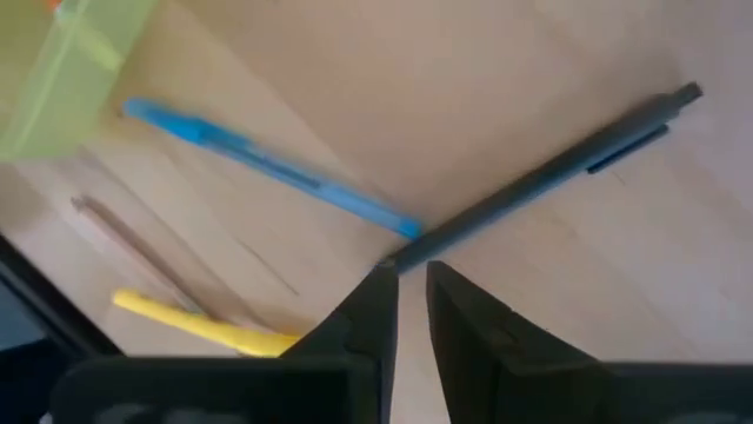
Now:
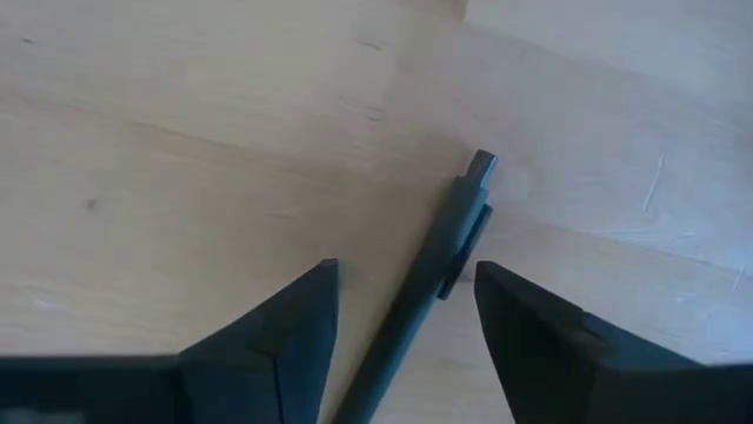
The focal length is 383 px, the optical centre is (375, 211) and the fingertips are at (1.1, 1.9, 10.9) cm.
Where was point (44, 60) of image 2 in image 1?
out of view
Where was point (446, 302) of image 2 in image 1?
[595, 176]
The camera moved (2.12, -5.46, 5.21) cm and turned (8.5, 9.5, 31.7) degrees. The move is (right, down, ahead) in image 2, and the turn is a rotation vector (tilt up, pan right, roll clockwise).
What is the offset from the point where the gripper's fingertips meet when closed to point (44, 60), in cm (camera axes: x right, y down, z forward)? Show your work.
In image 1: out of view, so can't triangulate
Depth by eye: about 9.6 cm
Right of the camera: about -8.4 cm
Down from the camera: about -3.8 cm
Offset = (right, down, depth) - fingertips = (-8.4, -3.8, 9.6) - (1.1, 1.9, 10.9) = (-9.5, -5.7, -1.3) cm
Would closing now pinch that exact spot? no
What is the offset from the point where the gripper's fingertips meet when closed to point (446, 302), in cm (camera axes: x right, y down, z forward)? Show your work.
In image 1: (595, 176)
Lens distortion: small
Corrected for the turn = (595, 176) rotated by (-8.5, -9.5, -31.7) degrees = (485, 146)
Shift in y = 146 - 302 = -156 px
Pixels from centre = 146 - 211 = -65 px
Depth = (focal length * move down - pixels from centre * move ahead) / shift = (383 * (-5.46) - (-65) * 5.21) / (-156) = (-2091.18 - (-338.65)) / (-156) = -1752.53 / (-156) = 11.2 cm
Right of the camera = (x - centre x) * depth / focal length = (446 - 375) * 11.2 / 383 = 2.1 cm
Down from the camera = (y - centre y) * depth / focal length = (302 - 211) * 11.2 / 383 = 2.7 cm
Offset = (right, down, depth) - fingertips = (2.1, 2.7, 11.2) - (1.1, 1.9, 10.9) = (1.0, 0.8, 0.3) cm
Would closing now pinch that exact spot? yes
